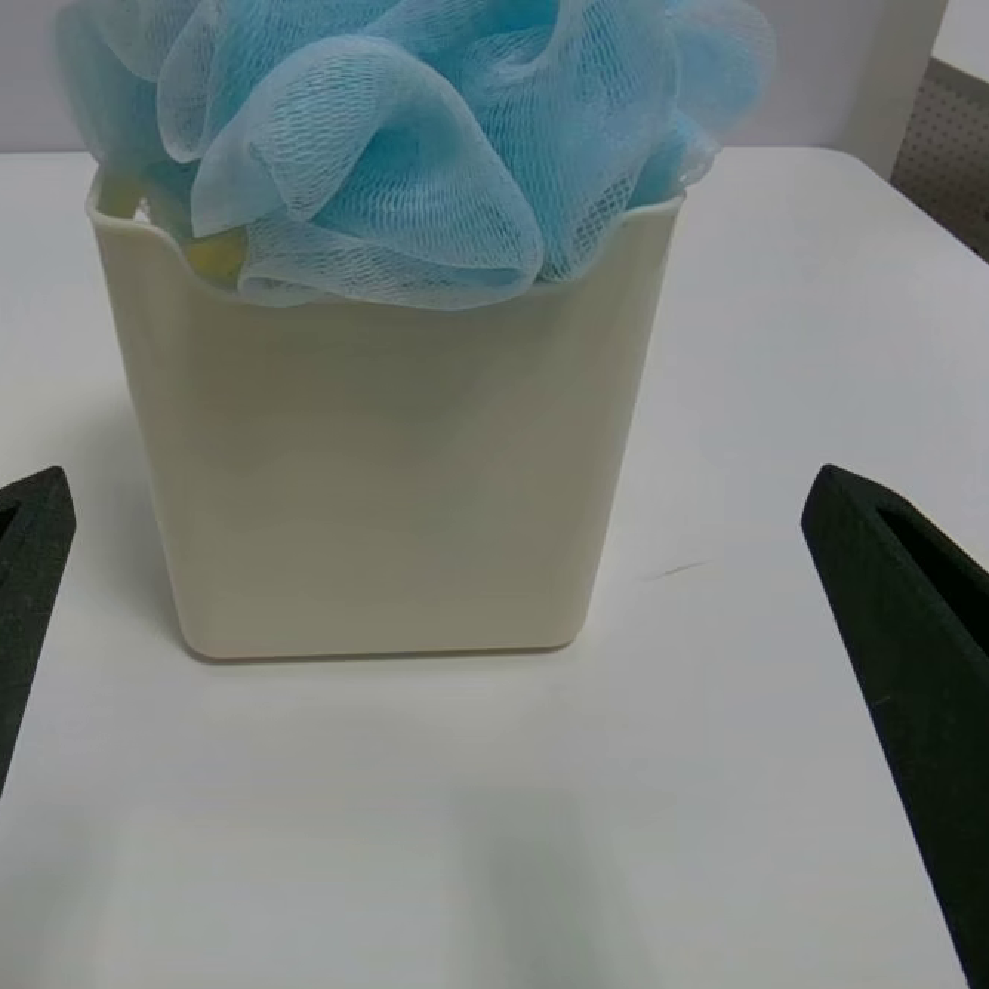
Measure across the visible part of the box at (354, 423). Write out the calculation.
Physical size ≈ 10.8 cm
Edges: (135, 412), (627, 437)
Size in the image = √((627 - 135)² + (437 - 412)²) = 493 px
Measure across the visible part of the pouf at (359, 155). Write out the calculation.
Physical size ≈ 11.9 cm
Edges: (94, 155), (714, 155)
Size in the image = 714 - 94 = 620 px
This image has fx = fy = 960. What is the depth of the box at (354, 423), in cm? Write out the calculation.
Distance from the camera = focal length · physical size / size in the image = 960 · 10.8 / 493 = 21.0 cm
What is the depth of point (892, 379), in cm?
37.2
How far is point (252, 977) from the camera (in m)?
0.190
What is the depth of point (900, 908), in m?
0.199
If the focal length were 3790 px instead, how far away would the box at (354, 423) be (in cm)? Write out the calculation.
Distance from the camera = focal length · physical size / size in the image = 3790 · 10.8 / 493 = 83.0 cm
